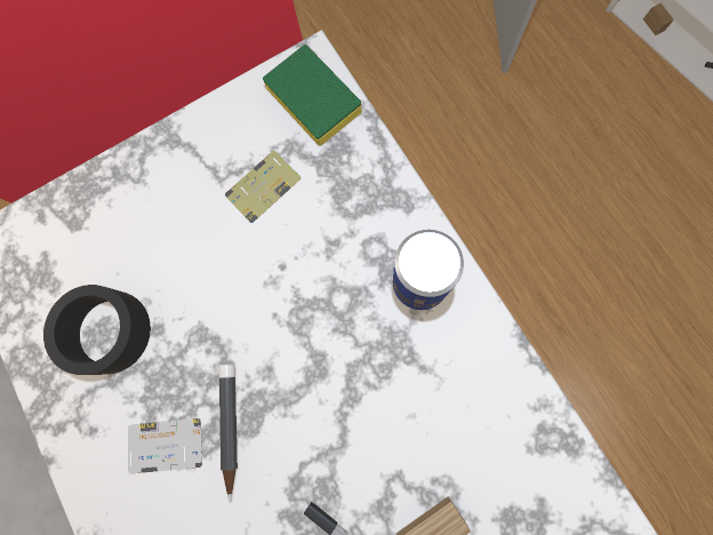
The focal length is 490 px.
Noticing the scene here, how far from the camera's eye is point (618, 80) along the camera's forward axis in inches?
59.29

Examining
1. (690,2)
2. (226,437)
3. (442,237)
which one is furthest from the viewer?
(690,2)

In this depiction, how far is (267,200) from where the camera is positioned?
61.8cm

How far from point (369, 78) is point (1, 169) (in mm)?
1088

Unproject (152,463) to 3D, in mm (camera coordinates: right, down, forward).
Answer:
(-234, 224, 563)

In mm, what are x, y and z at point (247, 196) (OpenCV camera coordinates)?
(-138, -91, 621)

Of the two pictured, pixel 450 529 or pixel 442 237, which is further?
pixel 450 529

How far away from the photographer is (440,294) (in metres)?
0.47

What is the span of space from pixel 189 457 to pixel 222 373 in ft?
0.34

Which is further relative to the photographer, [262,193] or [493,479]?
[262,193]

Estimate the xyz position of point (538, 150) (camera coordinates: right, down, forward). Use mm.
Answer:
(547, -353, 1477)

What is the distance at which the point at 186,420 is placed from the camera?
1.873ft

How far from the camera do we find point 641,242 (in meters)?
1.41

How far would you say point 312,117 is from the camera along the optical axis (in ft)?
2.00

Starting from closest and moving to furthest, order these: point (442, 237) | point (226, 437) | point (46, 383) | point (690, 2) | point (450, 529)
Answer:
point (442, 237) → point (450, 529) → point (226, 437) → point (46, 383) → point (690, 2)

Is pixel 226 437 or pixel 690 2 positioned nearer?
pixel 226 437

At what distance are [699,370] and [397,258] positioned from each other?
1.26 meters

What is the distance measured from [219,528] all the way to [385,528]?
0.602 feet

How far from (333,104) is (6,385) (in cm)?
76.4

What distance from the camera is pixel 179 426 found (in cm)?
57.0

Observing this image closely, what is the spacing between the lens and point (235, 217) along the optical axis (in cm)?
61.7

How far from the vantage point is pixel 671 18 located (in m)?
1.47

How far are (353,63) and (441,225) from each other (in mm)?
1146
